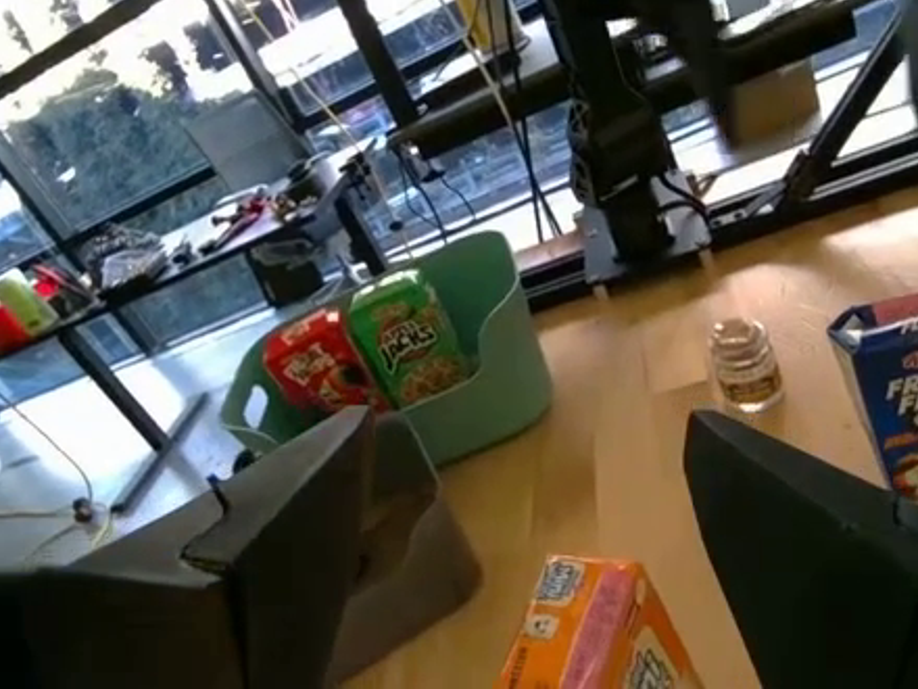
Would the hand remain short of the orange box at (595, 616) following a 0.2 m forward move along its axis?
A: Yes B: No

B: No

Do I correct left or right to get aligned with the orange box at (595, 616)?
A: right B: left

A: right

Please tell me how far I should go up or down in the end effector's frame to center on the orange box at (595, 616).
A: 0.129 m up B: 0.129 m down

B: 0.129 m down

